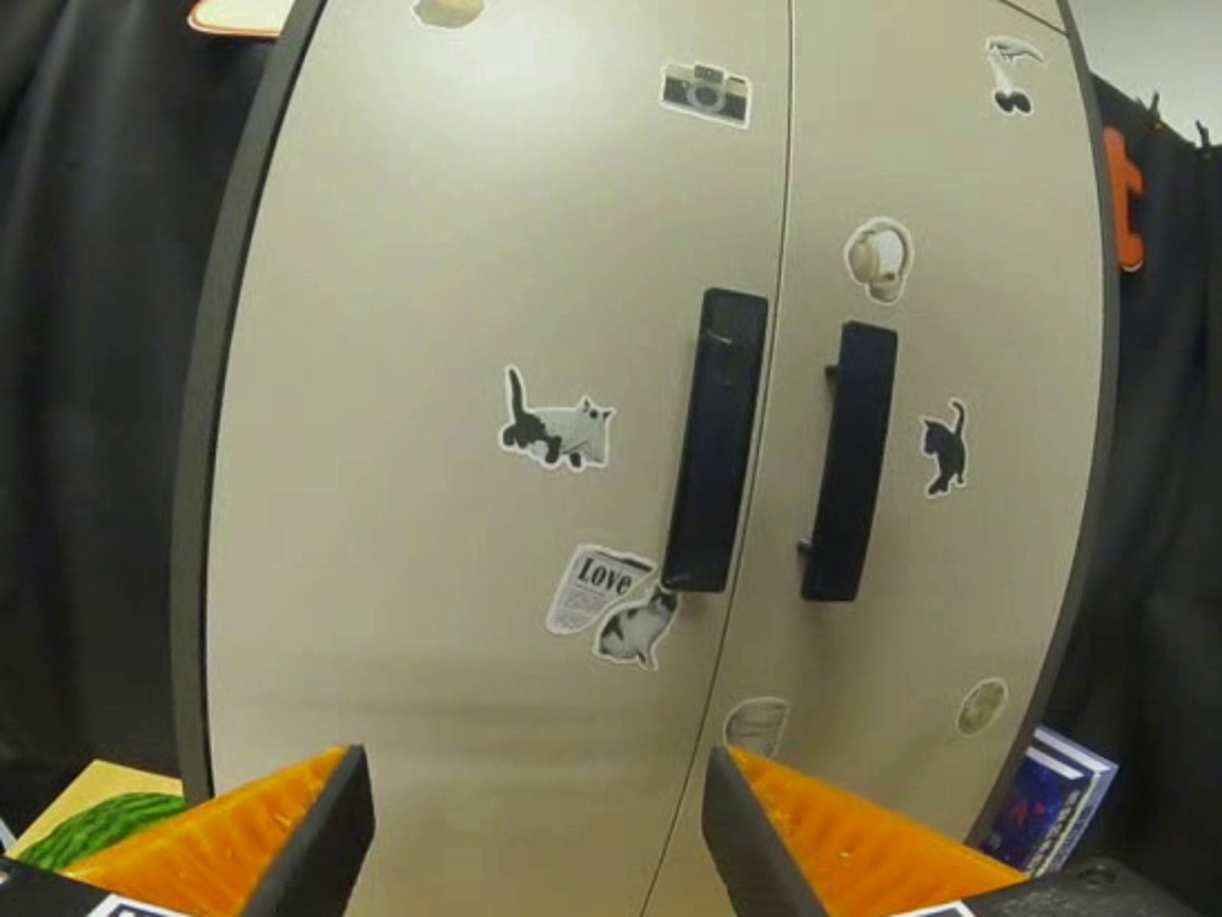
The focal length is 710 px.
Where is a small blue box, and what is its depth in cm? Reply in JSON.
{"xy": [1049, 797], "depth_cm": 37.7}
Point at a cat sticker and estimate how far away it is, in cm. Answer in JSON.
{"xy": [559, 426], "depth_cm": 30.6}
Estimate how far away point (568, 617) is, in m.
0.314
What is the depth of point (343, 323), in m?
0.294
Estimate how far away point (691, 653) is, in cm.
32.2
